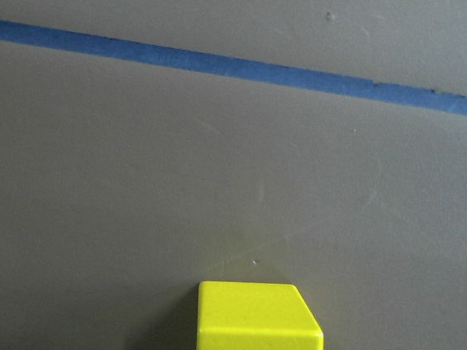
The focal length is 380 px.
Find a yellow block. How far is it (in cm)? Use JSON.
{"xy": [242, 315], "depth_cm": 16.1}
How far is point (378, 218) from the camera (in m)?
0.197
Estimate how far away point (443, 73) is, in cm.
19.5
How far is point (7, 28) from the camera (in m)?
0.189
